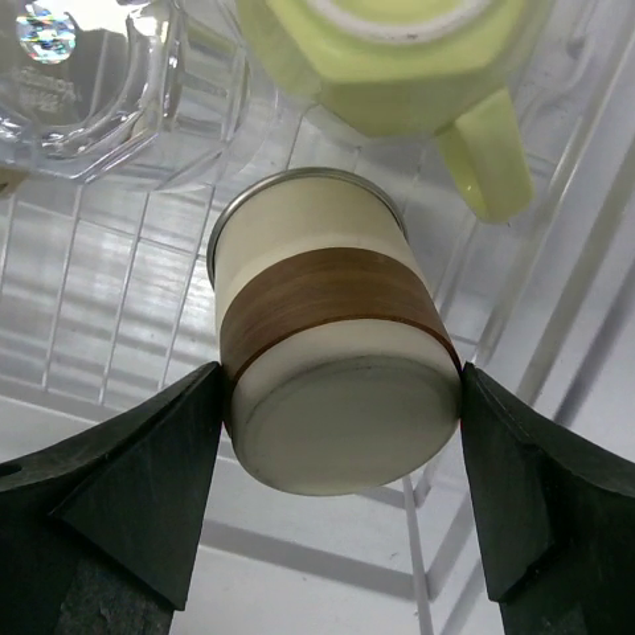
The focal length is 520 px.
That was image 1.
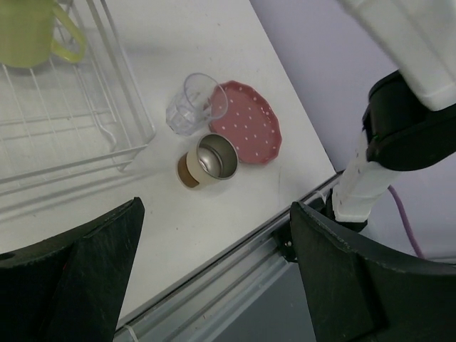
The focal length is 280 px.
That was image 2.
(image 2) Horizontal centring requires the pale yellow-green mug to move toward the right.
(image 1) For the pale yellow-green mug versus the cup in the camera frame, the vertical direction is up.
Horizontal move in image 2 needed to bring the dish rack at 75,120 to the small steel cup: right.
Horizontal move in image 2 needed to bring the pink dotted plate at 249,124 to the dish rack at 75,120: left.
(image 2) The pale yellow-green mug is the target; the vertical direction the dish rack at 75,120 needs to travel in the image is up.
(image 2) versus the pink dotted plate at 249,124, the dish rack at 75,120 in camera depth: closer
